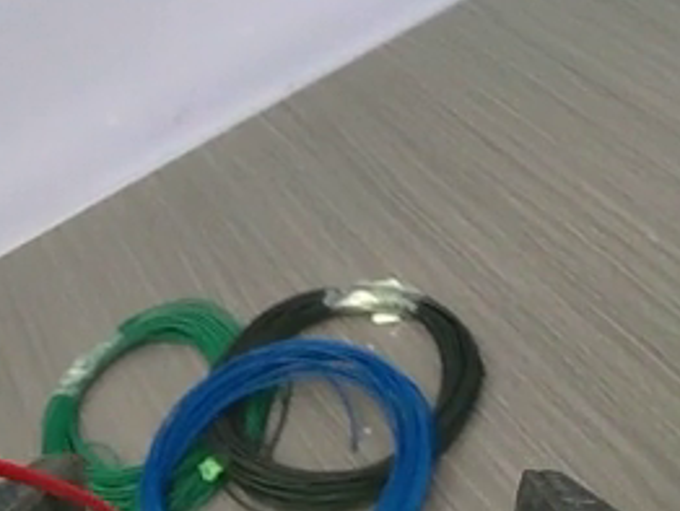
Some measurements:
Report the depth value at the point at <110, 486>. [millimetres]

From the look of it, the point at <110, 486> is 510 millimeters from the camera.

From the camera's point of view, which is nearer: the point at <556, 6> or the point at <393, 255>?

Comparing the point at <556, 6> and the point at <393, 255>, the smaller distance from the camera belongs to the point at <393, 255>.

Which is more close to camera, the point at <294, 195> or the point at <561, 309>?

Of the point at <294, 195> and the point at <561, 309>, the lower depth value goes to the point at <561, 309>.

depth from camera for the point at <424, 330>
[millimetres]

The photo places the point at <424, 330> at a depth of 543 millimeters.

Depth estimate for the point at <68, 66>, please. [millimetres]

Measured from the camera, the point at <68, 66> is 717 millimeters away.

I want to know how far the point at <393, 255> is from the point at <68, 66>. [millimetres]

distance from the point at <393, 255> to the point at <68, 66> is roughly 284 millimeters

